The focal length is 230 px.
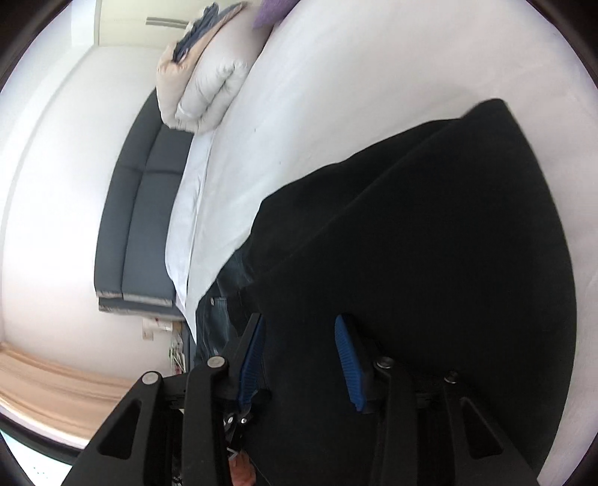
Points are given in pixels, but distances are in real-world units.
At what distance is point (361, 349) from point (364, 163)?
0.358 feet

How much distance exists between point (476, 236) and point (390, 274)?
4.6 cm

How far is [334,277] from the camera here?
0.440 feet

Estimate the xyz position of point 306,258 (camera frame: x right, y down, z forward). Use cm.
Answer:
(0.7, 0.1, 15.2)

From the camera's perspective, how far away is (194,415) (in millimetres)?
49

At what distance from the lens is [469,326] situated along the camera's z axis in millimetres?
71

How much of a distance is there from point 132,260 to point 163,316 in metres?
0.435

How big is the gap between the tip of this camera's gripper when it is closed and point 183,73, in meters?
1.025

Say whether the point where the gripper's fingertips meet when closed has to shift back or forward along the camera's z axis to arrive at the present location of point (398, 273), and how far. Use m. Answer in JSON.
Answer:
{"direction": "back", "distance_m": 0.027}

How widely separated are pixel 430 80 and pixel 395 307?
148 millimetres

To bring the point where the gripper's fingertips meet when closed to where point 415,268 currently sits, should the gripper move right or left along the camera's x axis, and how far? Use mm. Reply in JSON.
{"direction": "right", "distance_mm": 52}

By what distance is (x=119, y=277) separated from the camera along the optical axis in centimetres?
121.6

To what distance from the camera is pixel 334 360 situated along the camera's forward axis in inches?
5.08

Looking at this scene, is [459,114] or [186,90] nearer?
[459,114]

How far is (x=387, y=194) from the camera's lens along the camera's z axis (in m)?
0.109

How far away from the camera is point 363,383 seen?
0.068m

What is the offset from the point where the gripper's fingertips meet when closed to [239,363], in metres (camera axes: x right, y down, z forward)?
(-0.022, 0.004, -0.050)

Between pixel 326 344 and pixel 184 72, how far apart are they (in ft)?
3.413

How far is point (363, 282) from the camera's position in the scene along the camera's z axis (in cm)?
11.9

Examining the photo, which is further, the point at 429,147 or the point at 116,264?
the point at 116,264

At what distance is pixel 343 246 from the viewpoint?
13.0 cm

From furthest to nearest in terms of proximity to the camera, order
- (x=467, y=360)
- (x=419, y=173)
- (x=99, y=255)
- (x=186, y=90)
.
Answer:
1. (x=99, y=255)
2. (x=186, y=90)
3. (x=419, y=173)
4. (x=467, y=360)

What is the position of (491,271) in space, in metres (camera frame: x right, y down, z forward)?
(0.076, 0.006, 0.067)

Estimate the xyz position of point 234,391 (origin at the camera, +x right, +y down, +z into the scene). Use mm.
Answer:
(-20, 44, 66)

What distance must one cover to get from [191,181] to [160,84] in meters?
0.588

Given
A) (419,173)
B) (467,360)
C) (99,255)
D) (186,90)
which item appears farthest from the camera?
(99,255)

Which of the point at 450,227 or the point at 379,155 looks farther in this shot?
the point at 379,155
